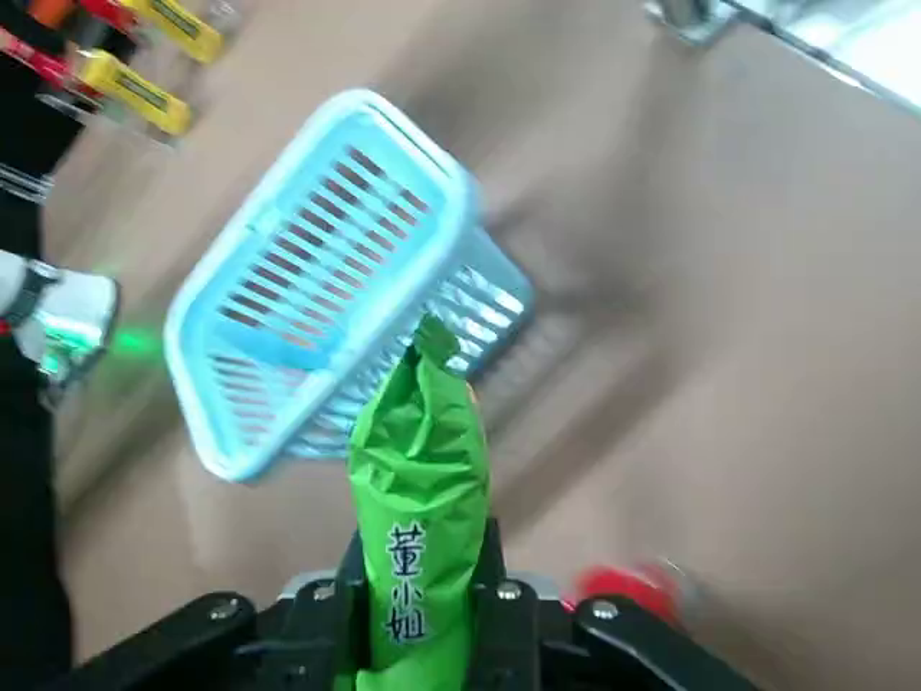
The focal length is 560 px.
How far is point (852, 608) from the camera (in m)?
0.350
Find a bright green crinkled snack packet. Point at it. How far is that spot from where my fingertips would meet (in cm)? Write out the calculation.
Where the fingertips would meet: pixel (432, 543), depth ~ 15.6 cm
Bright green crinkled snack packet: pixel (418, 459), depth ~ 12.2 cm
Forward = object depth - fingertip depth = 12.2 - 15.6 = -3.4 cm
Right of the fingertips ~ -0.1 cm
Down from the fingertips ~ -3.0 cm
Straight-line distance = sqrt(forward**2 + right**2 + down**2) = sqrt((-3.4)**2 + (-0.1)**2 + (-3.0)**2) = 4.5 cm
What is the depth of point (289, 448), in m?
0.456
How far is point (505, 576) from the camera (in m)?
0.115
